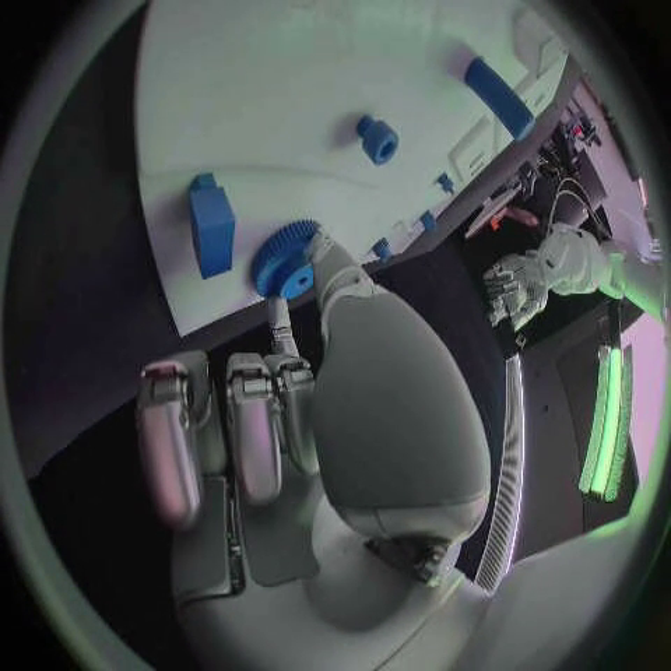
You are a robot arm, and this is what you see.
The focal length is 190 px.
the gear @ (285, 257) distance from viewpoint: 112 millimetres
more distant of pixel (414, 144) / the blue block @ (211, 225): pixel (414, 144)
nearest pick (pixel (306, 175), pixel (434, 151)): pixel (306, 175)
